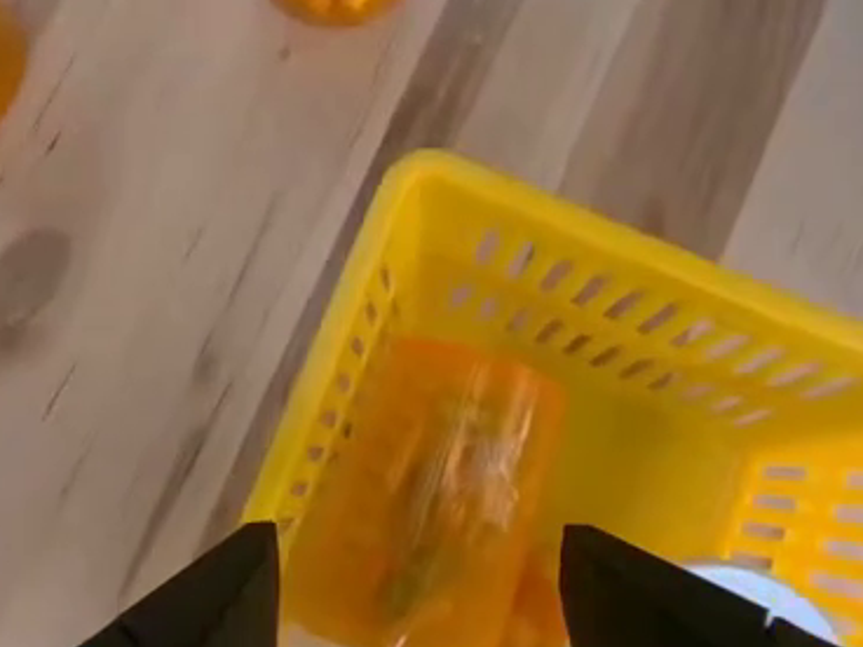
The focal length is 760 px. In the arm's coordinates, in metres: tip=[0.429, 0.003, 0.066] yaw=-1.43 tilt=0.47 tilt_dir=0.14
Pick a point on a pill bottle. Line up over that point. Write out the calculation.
Pill bottle: at (420, 500)
Where the gripper would land: (414, 538)
Gap right in the image ≈ 0.001 m
Gap up in the image ≈ 0.008 m
Image right, in the arm's axes = (cos(yaw), sin(yaw)) = (cos(-1.43), sin(-1.43)) = (0.140, -0.990)
Image up, in the arm's axes = (-sin(yaw), cos(yaw)) = (0.990, 0.140)
Move = gap right · image right + gap up · image up = 0.001 · (0.140, -0.990) + 0.008 · (0.990, 0.140) = (0.008, 0.000) m
Target = tip + move = (0.429, 0.003) + (0.008, 0.000) = (0.437, 0.003) m
Length of the move = √(0.008² + 0.000²) = 0.008 m
Lined up before moving (within 0.02 m)? 0.008 < 0.02, so yes
